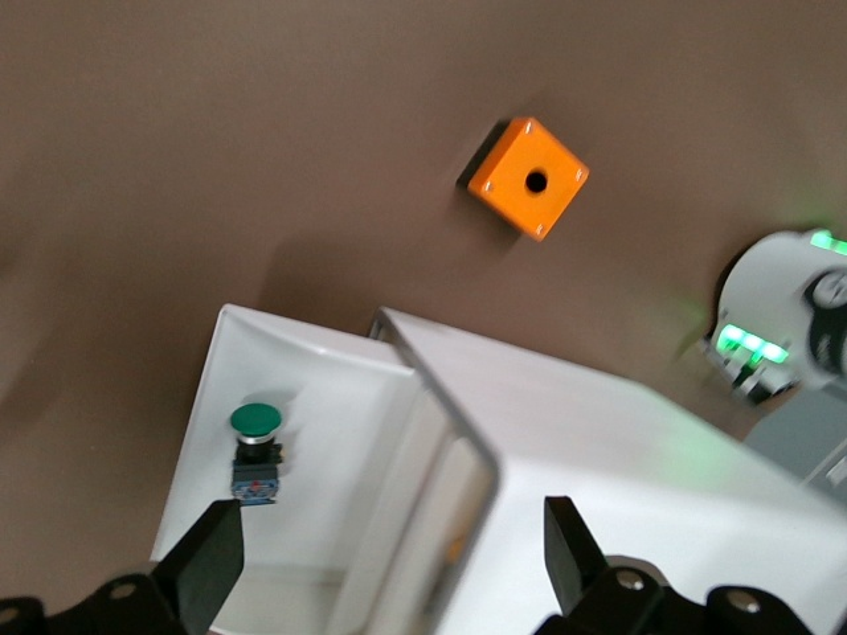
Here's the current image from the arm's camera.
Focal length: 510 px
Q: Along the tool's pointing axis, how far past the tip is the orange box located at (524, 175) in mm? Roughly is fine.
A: 292 millimetres
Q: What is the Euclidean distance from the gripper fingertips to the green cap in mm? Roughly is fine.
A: 292 millimetres
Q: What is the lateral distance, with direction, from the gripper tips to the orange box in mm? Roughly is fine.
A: right: 98 millimetres
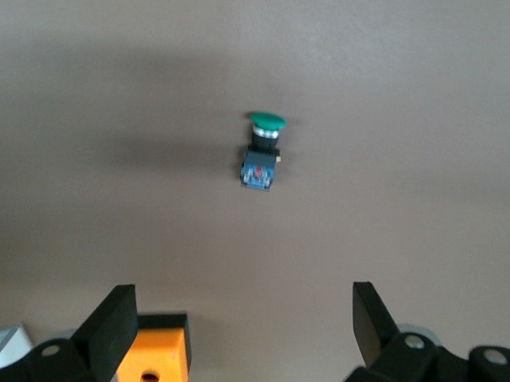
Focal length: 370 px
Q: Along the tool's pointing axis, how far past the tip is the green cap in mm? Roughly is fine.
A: 225 millimetres
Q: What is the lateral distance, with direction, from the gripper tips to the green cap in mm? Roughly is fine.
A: right: 12 millimetres
